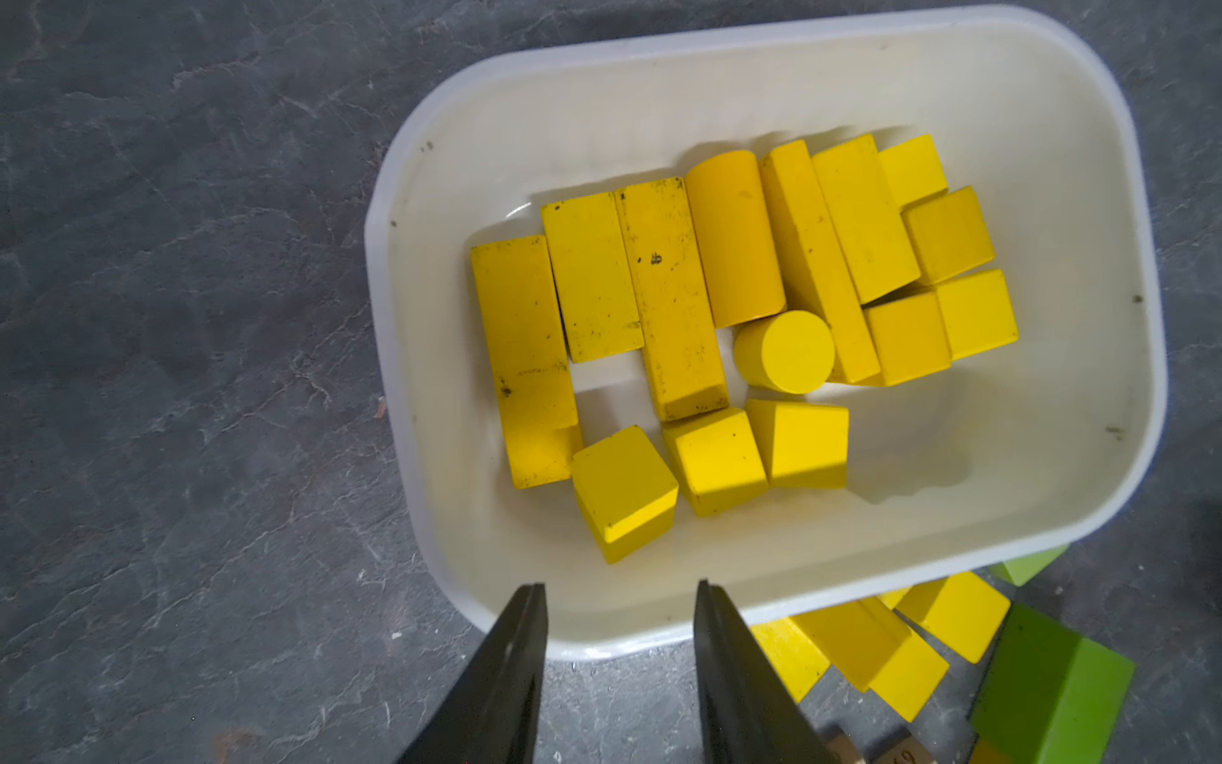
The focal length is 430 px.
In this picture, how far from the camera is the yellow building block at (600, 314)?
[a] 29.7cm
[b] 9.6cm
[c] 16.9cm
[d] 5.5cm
[c] 16.9cm
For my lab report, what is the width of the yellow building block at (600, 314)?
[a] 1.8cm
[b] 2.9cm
[b] 2.9cm
